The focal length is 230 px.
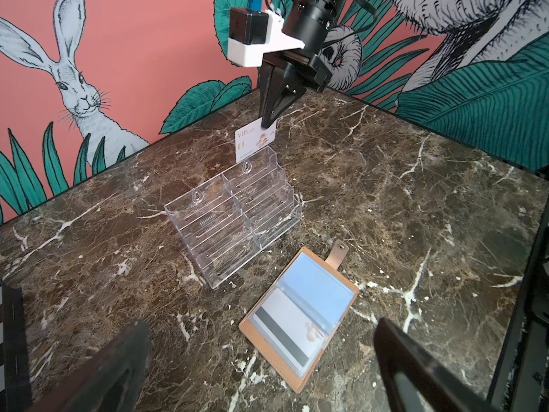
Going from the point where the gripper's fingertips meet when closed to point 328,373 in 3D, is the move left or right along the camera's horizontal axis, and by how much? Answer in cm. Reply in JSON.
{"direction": "right", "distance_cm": 7.5}

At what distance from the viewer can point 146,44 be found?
47.0 centimetres

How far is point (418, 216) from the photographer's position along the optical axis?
45.5 centimetres

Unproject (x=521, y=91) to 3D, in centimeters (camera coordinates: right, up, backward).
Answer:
(52.8, 23.0, -53.0)

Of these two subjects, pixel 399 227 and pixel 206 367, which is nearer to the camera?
pixel 206 367

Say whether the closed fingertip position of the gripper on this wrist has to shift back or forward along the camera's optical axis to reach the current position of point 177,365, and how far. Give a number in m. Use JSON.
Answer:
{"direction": "forward", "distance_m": 0.206}

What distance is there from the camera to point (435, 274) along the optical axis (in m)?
0.390

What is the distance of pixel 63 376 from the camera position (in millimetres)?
286

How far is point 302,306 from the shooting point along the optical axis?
0.345 meters

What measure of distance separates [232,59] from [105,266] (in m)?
0.363

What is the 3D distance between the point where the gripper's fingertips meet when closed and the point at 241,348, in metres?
0.260

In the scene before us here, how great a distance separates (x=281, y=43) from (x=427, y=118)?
59.3cm

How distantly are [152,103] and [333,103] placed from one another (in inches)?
19.42

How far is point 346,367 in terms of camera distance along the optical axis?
311 mm

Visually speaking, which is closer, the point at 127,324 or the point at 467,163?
the point at 127,324

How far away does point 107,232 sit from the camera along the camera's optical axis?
1.340ft

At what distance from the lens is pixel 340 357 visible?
31.7cm

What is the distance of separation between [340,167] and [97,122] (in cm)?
54.3

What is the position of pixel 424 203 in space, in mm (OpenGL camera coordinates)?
(291, 5, -473)

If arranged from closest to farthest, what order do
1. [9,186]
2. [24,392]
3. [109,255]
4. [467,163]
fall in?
[24,392], [109,255], [9,186], [467,163]

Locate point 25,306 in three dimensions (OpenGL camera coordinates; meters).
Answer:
(-0.380, -0.144, -0.330)

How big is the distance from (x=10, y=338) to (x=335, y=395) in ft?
1.382

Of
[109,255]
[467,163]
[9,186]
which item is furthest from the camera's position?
[467,163]

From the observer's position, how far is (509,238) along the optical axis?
43.3 cm

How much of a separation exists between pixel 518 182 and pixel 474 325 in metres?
0.342

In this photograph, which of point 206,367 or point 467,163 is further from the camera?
point 467,163

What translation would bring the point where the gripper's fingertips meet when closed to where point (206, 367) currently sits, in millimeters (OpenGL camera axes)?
(-82, -148, -206)
